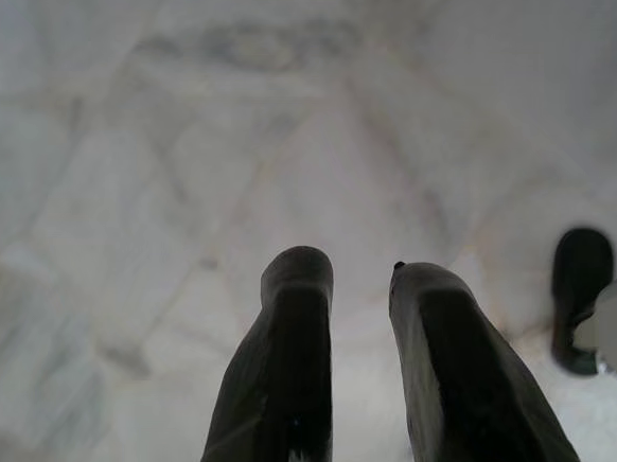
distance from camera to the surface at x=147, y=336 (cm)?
about 79.7 centimeters

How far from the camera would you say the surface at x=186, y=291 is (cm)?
about 75.8 centimeters

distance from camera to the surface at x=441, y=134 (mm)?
about 621 millimeters

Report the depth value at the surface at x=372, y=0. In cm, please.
about 64.2 centimeters

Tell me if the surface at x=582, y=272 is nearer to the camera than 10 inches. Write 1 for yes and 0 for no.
0

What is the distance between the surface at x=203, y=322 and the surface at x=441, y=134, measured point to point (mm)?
about 496 millimeters

